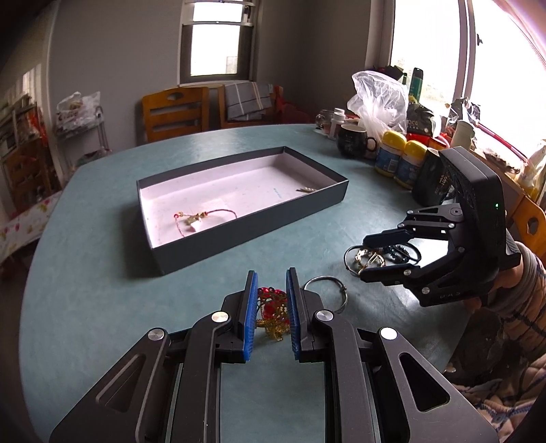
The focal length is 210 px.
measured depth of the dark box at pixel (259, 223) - 9.6 inches.
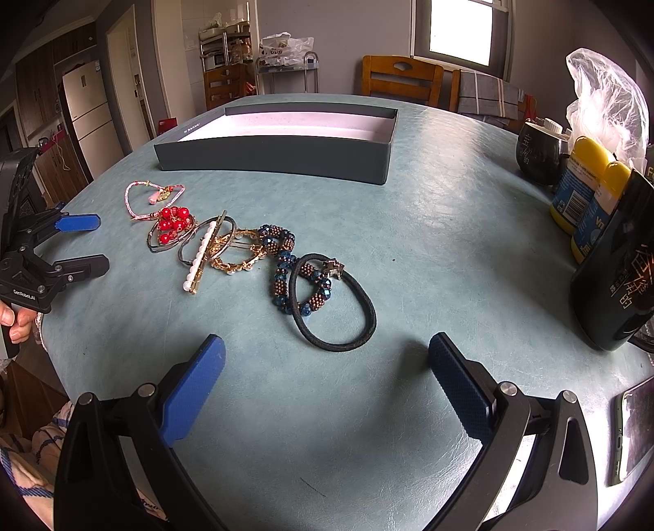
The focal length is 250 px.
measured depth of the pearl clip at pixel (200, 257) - 5.6 inches.
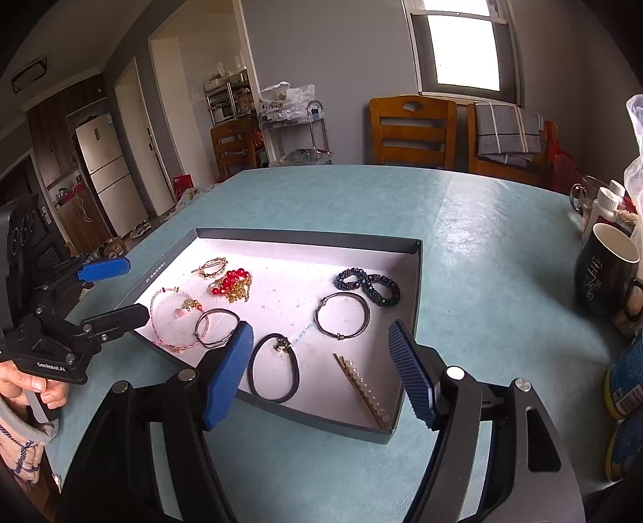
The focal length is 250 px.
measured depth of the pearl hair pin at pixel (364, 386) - 6.0 inches.
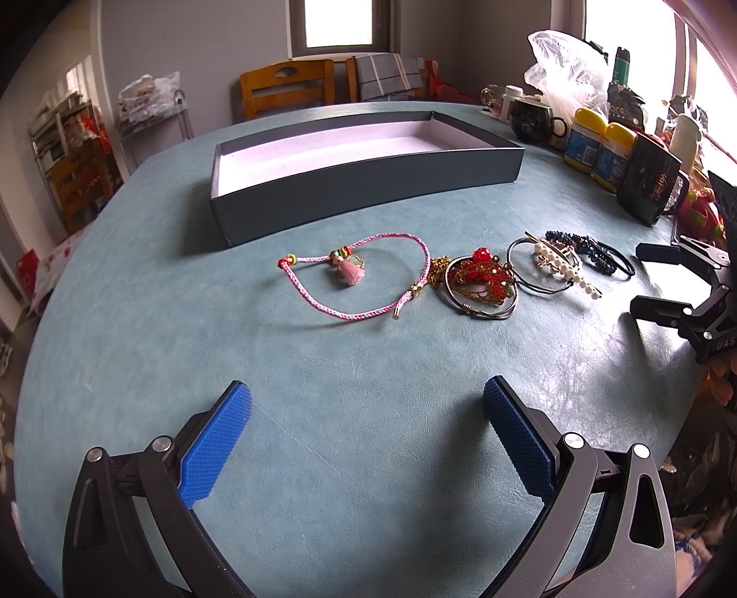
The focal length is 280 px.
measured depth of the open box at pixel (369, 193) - 8.0 inches.
